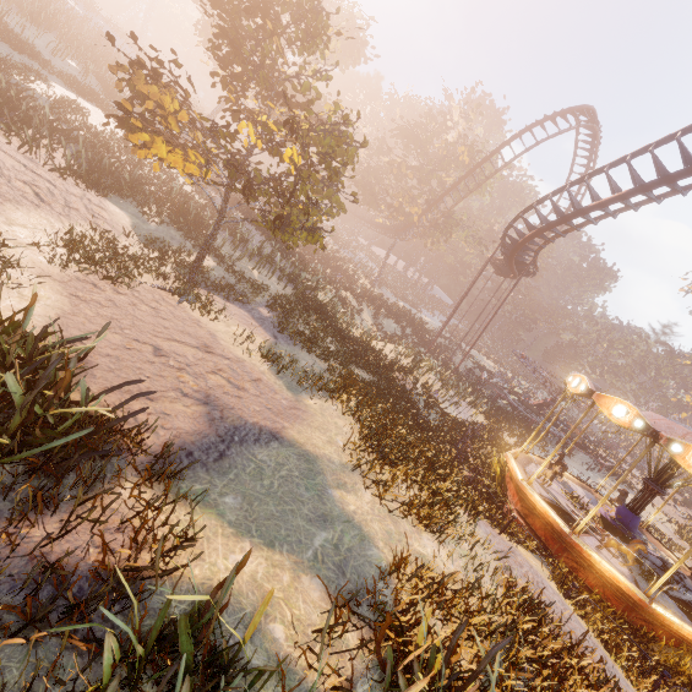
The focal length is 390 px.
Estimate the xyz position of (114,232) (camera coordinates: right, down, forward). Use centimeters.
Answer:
(-658, -325, 1117)

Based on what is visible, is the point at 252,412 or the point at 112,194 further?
the point at 112,194

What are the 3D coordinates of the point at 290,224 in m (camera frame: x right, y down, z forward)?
(-1.37, -3.03, 9.70)

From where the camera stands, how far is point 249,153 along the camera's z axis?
9.32 metres

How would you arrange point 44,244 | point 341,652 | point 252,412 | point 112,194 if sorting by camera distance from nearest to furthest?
1. point 341,652
2. point 252,412
3. point 44,244
4. point 112,194

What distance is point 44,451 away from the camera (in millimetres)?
4261

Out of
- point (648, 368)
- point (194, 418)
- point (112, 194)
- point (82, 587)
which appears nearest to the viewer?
point (82, 587)

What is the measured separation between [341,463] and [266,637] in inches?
149

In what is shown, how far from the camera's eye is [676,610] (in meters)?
10.4

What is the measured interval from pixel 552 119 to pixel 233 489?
35.8 meters

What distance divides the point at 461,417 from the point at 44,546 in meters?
18.2

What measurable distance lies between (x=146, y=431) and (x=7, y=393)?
5.38ft

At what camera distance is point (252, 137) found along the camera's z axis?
765 cm

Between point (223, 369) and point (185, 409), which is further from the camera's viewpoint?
point (223, 369)

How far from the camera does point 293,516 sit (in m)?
5.75

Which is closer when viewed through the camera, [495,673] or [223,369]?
[495,673]

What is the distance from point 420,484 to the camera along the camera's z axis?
8.73 metres

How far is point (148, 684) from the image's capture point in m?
3.24

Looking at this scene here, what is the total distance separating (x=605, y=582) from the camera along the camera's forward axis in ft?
33.9

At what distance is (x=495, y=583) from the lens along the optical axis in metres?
6.52

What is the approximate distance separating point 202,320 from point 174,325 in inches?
45.0

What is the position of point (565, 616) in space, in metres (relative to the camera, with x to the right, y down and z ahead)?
(4.43, 5.46, 8.00)

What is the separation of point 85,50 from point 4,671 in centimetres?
3414
